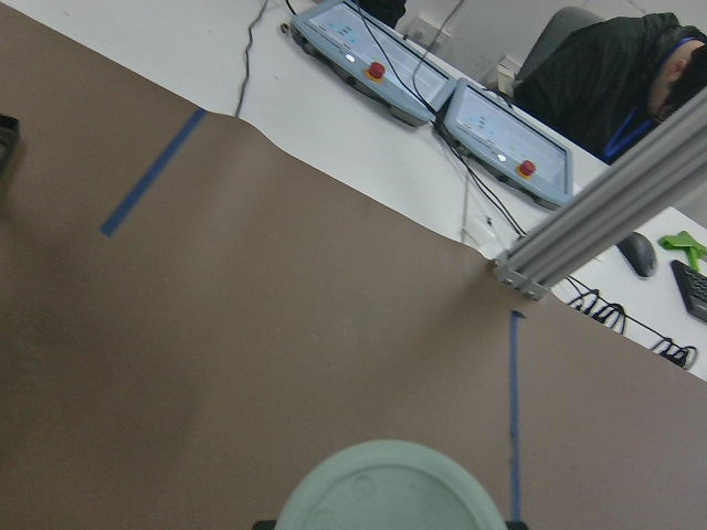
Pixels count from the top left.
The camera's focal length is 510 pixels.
Find how much deeper pixel (603, 436) is than pixel (116, 456) in this image.
22.0 cm.
quick q: pixel (316, 186) under 100 cm from the cam? True or false?
True.
Would you say pixel (392, 458) lies more than 20 cm from where the camera is? True or false?
False.
Compare the depth of pixel (246, 33) and pixel (238, 425). Which is farther?
Pixel (246, 33).
How distant is pixel (238, 425) from pixel (246, 33)?
69.5 cm.
Depth estimate for pixel (144, 370), please.
34.6 cm.
Now find how far pixel (144, 370) is from pixel (116, 456).
5.8 cm.
